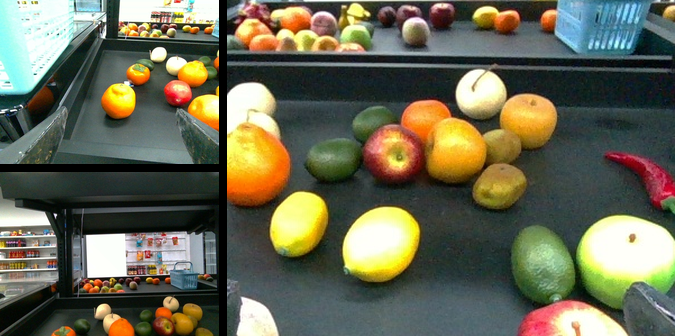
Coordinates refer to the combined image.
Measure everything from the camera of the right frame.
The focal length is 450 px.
> How far forward, along the gripper's axis, is the green apple at (x=628, y=254) from the tips of the jaws?
[a] 240 millimetres
[b] 397 millimetres
[a]
> How far in front of the tool tip does the avocado at (x=544, y=263) sit along the gripper's pointing direction, ignoring sideways offset?
[a] 250 millimetres
[b] 139 millimetres
[a]
> From the jaws, how far left or right is the avocado at (x=544, y=263)?
[a] left: 131 millimetres
[b] right: 131 millimetres
[b]
